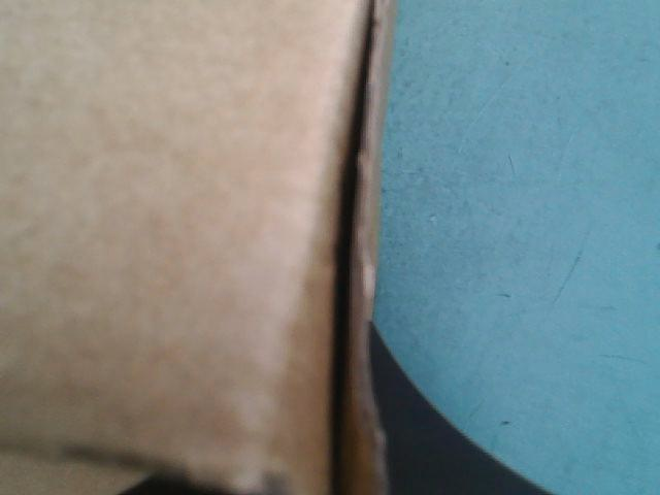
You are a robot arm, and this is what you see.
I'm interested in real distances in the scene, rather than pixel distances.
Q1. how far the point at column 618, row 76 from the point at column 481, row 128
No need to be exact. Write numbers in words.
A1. Three inches.

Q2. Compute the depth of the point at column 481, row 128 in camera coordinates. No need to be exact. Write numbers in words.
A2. Ten inches.

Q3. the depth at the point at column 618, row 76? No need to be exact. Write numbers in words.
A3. Ten inches.

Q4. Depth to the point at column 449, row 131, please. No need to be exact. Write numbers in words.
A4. Ten inches.

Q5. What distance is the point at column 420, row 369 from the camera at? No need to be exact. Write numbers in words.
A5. Nine inches.

